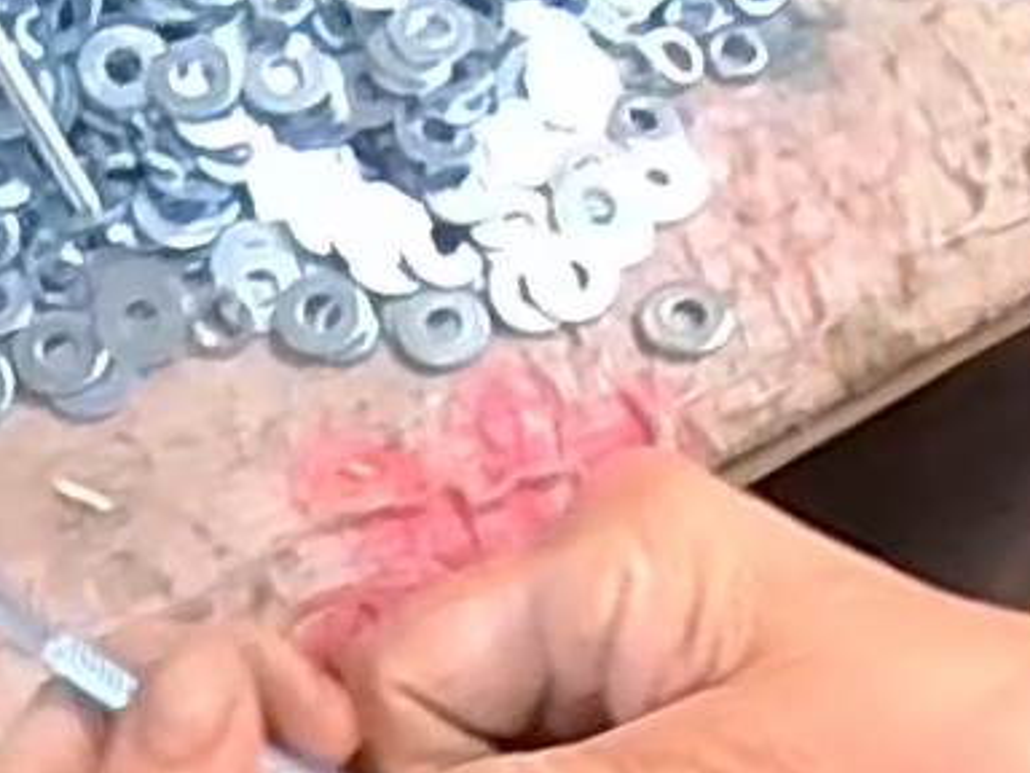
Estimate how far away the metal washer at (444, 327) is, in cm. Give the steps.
Opposite edges: (386, 330), (491, 330)
True size ≈ 2.2 cm
Apparent size = 491 - 386 = 105 px
Focal length ≈ 1800 px
Depth = focal length * true size / apparent size = 1800 * 2.2 / 105 = 37.7 cm
